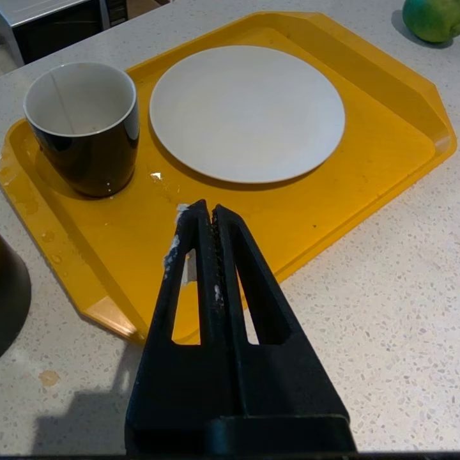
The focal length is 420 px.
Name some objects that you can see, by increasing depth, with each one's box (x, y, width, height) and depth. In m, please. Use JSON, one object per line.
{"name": "black cup", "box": [24, 63, 115, 134], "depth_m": 0.389}
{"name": "white plate", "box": [150, 46, 195, 137], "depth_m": 0.450}

